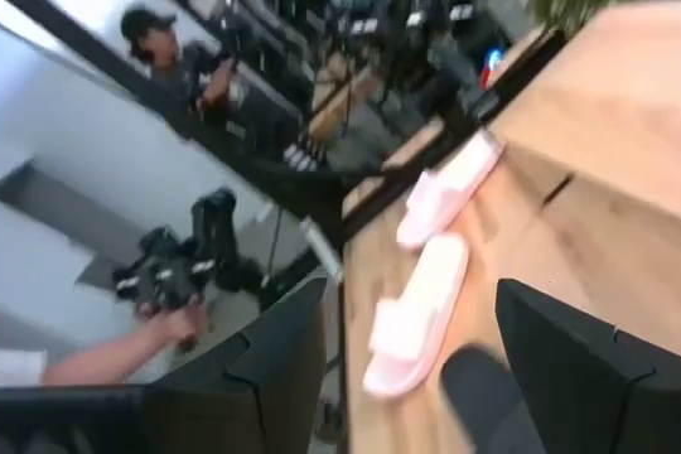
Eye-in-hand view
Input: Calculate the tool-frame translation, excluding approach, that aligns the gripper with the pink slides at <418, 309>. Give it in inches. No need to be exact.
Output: right by 1, then down by 9
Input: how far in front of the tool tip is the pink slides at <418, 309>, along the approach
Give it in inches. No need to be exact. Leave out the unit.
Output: 14
